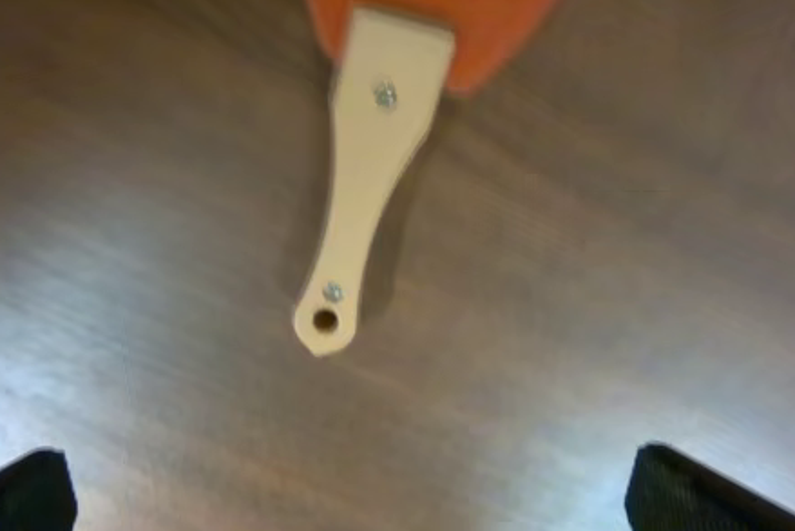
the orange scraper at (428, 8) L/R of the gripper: right
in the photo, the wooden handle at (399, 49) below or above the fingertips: above
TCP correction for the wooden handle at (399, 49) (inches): right: 0.6 / up: 2.1
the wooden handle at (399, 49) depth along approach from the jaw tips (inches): 5.3
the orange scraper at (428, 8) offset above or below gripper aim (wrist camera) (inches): up: 2.5
